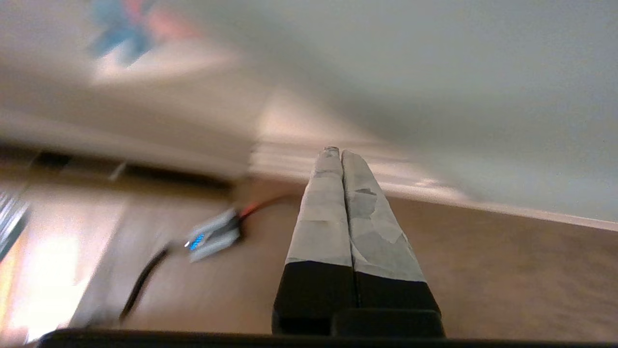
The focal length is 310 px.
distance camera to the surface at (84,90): 0.585 meters
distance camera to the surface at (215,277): 1.107 meters
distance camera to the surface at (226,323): 1.045 meters
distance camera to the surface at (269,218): 1.021 meters
